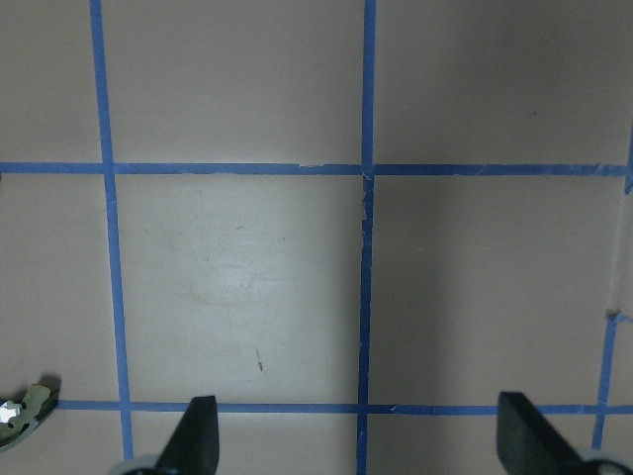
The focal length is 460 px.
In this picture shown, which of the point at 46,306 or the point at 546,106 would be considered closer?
the point at 546,106

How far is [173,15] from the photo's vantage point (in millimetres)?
401

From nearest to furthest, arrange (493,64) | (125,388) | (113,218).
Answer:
(493,64) → (113,218) → (125,388)

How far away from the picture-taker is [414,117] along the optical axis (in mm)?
414

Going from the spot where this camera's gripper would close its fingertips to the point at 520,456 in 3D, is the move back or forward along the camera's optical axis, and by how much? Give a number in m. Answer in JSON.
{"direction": "back", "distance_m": 0.032}

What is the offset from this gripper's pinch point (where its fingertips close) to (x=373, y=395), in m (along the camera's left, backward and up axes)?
(-0.042, -0.302, -0.100)

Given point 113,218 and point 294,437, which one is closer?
point 113,218

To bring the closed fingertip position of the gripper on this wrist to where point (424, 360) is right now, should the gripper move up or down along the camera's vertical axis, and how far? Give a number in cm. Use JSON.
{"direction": "down", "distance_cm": 6.3}

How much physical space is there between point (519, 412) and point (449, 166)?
32.0cm

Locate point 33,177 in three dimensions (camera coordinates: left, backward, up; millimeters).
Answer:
(267, -427, 58)

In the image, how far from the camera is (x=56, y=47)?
0.41 m

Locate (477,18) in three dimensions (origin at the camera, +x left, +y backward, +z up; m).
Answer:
(-0.138, -0.398, 0.192)

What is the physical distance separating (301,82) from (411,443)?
0.37 metres

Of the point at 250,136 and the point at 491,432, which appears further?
the point at 491,432

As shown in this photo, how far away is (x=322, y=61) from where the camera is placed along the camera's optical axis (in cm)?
40.6

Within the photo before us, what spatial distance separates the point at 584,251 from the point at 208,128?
1.213 ft

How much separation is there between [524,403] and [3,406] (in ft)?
1.61

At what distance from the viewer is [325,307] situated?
44.7cm

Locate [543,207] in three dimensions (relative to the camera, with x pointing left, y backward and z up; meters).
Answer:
(-0.209, -0.427, 0.030)

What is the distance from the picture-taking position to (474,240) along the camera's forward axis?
43.3 cm

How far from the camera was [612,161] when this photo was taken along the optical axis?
1.373 feet

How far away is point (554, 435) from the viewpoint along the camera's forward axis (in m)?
0.12

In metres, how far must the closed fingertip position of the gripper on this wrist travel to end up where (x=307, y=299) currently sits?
0.29

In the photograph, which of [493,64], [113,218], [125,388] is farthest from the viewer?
[125,388]

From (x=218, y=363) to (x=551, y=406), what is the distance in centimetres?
33.8

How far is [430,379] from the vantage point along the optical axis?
18.07 inches

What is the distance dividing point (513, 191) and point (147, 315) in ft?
1.21
